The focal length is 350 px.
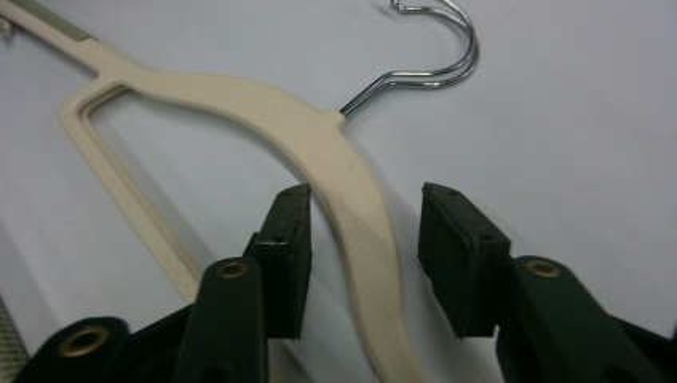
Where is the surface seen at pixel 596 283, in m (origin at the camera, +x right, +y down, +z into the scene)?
(0.079, 0.028, 0.104)

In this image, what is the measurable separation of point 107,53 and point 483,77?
0.517ft

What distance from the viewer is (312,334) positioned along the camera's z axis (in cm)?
10.0

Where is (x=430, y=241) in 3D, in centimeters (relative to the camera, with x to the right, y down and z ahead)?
(2.3, 1.3, 8.6)

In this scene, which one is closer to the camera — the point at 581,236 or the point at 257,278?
the point at 257,278

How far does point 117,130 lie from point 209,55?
0.049 metres

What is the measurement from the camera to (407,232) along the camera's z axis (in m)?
0.113

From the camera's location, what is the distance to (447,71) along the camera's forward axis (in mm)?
142

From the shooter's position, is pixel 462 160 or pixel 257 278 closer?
pixel 257 278

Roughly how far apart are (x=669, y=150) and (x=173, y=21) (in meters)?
0.209

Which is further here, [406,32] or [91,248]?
[406,32]

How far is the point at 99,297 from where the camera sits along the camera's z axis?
106 millimetres

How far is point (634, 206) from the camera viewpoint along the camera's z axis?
0.115 m

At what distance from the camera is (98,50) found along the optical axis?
147 mm

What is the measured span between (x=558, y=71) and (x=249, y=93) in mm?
125

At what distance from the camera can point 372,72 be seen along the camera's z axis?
0.143 meters

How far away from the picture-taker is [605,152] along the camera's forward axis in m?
0.124

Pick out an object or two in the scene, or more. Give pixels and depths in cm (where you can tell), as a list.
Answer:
- hanger [320,136]
- hook [475,48]: 14.8 cm
